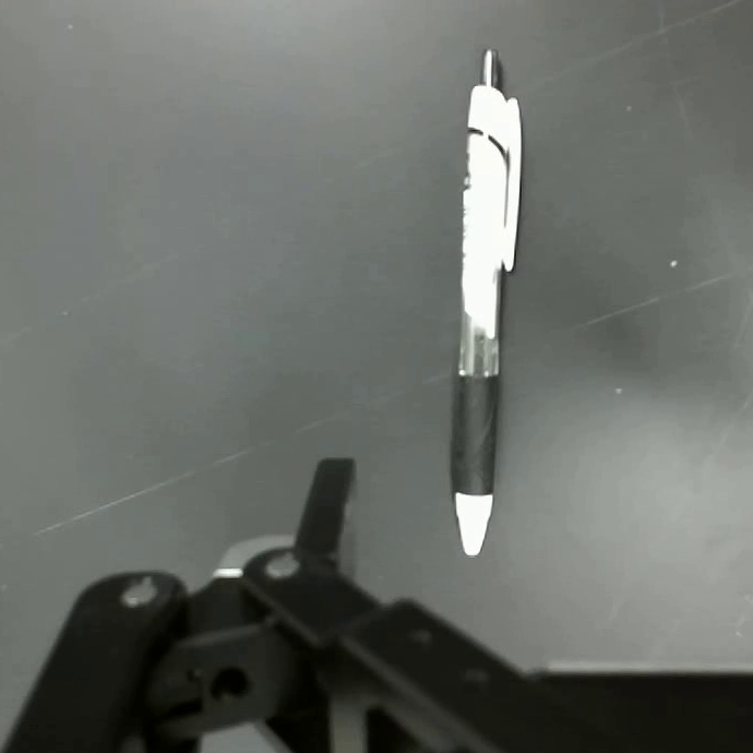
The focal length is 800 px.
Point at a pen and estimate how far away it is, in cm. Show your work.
Pixel: (478, 294)
Opposite edges: (473, 556), (498, 63)
Size in pixels = sqrt((498 - 473)^2 + (556 - 63)^2) = 494 px
Physical size: about 14.0 cm
Distance from the camera = focal length * physical size / size in pixels = 800 * 14.0 / 494 = 22.7 cm
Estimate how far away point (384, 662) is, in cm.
8.8
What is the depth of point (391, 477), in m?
0.240
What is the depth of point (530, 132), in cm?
21.9
